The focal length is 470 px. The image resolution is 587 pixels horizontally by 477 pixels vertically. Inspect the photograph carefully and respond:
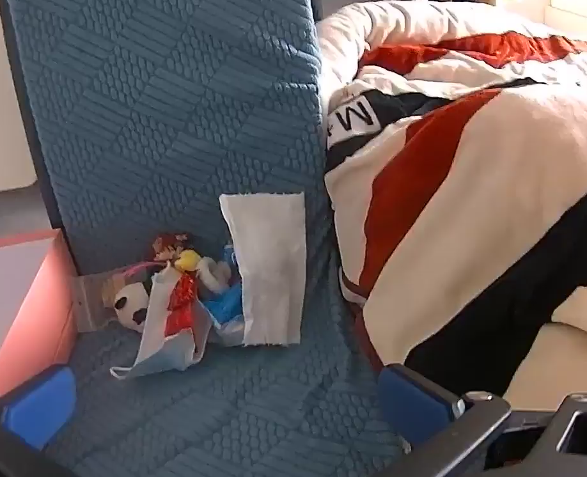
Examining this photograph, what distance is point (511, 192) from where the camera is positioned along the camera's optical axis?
328mm

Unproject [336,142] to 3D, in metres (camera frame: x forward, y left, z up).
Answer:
(0.564, -0.053, 0.117)

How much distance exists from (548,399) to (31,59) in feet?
2.061

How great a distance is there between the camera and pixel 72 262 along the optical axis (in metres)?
0.622

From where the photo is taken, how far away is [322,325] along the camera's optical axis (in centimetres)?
57.9

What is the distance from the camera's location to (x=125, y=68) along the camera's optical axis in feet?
1.683

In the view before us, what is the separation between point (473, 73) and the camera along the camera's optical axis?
25.35 inches

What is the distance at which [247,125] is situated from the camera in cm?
56.4

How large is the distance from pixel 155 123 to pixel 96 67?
103 millimetres

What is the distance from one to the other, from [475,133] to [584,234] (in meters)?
0.117

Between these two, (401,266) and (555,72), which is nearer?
(401,266)

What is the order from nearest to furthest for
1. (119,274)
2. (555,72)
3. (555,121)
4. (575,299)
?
(575,299), (555,121), (119,274), (555,72)

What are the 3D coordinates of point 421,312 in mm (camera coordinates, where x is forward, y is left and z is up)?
(346, -98, -55)

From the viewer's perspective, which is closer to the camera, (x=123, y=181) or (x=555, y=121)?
(x=555, y=121)

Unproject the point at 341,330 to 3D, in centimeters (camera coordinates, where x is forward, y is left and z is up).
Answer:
(55.9, -5.9, -11.0)

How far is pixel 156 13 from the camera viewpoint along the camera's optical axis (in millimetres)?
490

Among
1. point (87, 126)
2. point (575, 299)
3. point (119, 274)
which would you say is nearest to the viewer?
point (575, 299)

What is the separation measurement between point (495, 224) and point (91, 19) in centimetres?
48.5

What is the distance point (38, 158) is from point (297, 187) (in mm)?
351

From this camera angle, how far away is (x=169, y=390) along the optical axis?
20.02 inches

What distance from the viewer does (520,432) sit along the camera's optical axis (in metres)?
0.081

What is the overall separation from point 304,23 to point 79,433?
540 mm
